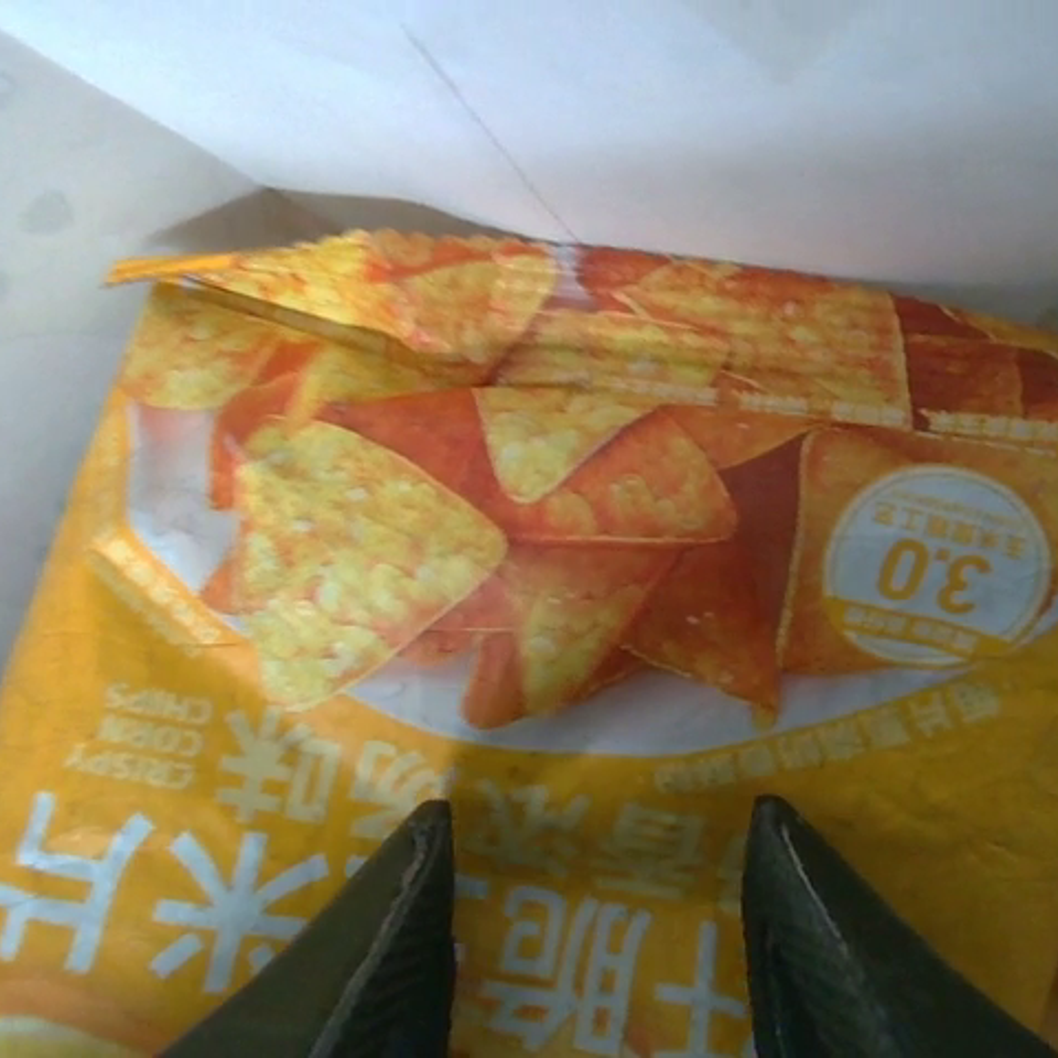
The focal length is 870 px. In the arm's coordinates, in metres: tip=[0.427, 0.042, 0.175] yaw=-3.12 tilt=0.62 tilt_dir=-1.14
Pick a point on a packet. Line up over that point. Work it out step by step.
Packet: at (598, 549)
Where the gripper would land: (602, 845)
Gap right in the picture ≈ 0.001 m
Gap up in the picture ≈ 0.033 m
Picture right, in the arm's axes = (cos(yaw), sin(yaw)) = (cos(-3.12), sin(-3.12)) = (-1.000, -0.022)
Picture up, in the arm's axes = (-sin(yaw), cos(yaw)) = (0.022, -1.000)
Move = gap right * picture right + gap up * picture up = 0.001 * (-1.000, -0.022) + 0.033 * (0.022, -1.000) = (0.000, -0.033) m
New position = tip + move = (0.427, 0.042) + (0.000, -0.033) = (0.427, 0.009) m
Distance to move = sqrt(0.000^2 + (-0.033)^2) = 0.033 m
Lined up before moving (within 0.02 m)? 0.033 >= 0.02, so no
